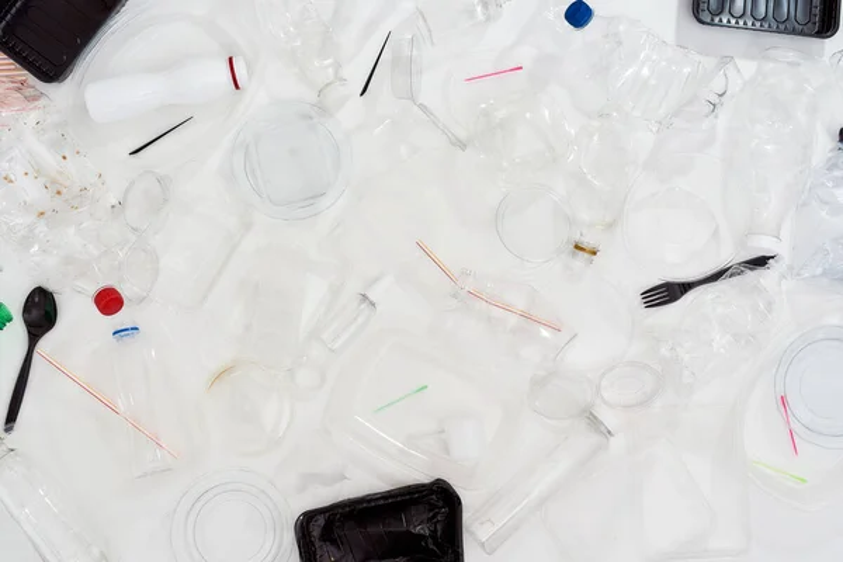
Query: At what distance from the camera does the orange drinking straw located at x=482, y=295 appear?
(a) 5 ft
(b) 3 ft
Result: (a)
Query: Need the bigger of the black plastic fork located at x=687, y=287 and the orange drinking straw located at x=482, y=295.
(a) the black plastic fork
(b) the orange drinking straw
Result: (b)
